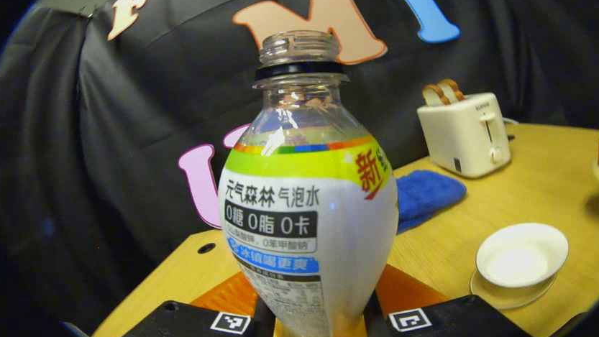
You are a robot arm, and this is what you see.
the surface at 129,192 camera range (cm): 60.4
depth order the surface at 405,187 vs the surface at 375,159 - farther: surface at 405,187
camera distance difference the surface at 199,142 vs the surface at 262,136 (cm): 55.3
range to the surface at 313,310 (cm): 7.4
line length the surface at 508,213 to the surface at 262,136 (cm): 32.8
the surface at 199,142–the surface at 375,159 distance (cm): 64.0
distance from camera to the surface at 508,213 (cm): 20.5
